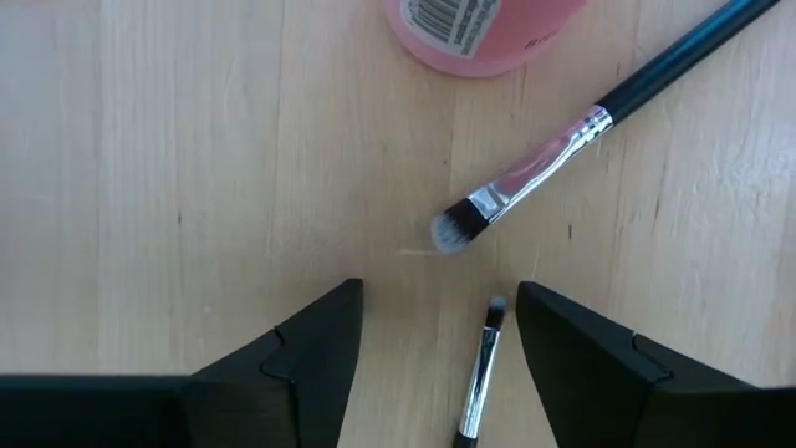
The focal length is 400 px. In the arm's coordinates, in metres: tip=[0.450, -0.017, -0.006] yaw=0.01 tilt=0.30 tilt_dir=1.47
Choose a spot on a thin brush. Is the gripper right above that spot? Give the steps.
Thin brush: at (476, 212)
Where the gripper would land: (439, 298)
Error right in the picture ≈ 0.008 m
Error up in the picture ≈ 0.023 m
Picture right, in the arm's axes = (cos(yaw), sin(yaw)) = (cos(0.01), sin(0.01)) = (1.000, 0.010)
Picture up, in the arm's axes = (-sin(yaw), cos(yaw)) = (-0.010, 1.000)
Move = error right × picture right + error up × picture up = 0.008 × (1.000, 0.010) + 0.023 × (-0.010, 1.000) = (0.008, 0.023) m
Target = tip + move = (0.450, -0.017) + (0.008, 0.023) = (0.458, 0.006) m
Distance to move = √(0.008² + 0.023²) = 0.024 m
Lined up (within 0.02 m)? 0.024 ≥ 0.02, so no
